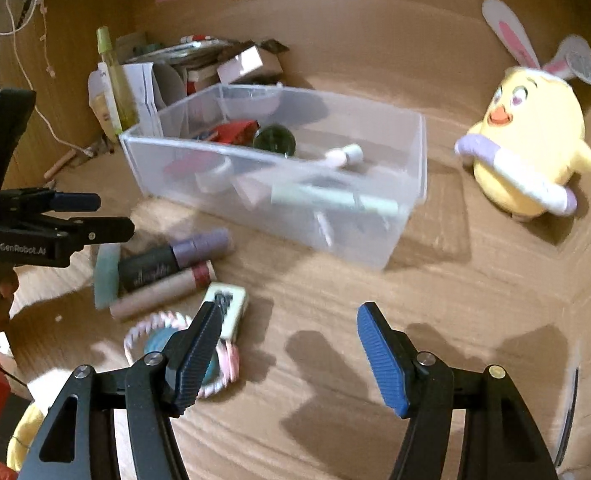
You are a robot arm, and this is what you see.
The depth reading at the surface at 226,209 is 0.211 meters.
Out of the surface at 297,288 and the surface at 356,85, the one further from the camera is the surface at 356,85.
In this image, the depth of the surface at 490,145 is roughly 0.184 meters.
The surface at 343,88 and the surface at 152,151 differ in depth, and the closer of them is the surface at 152,151.
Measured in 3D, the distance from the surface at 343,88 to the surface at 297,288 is 0.318 meters.
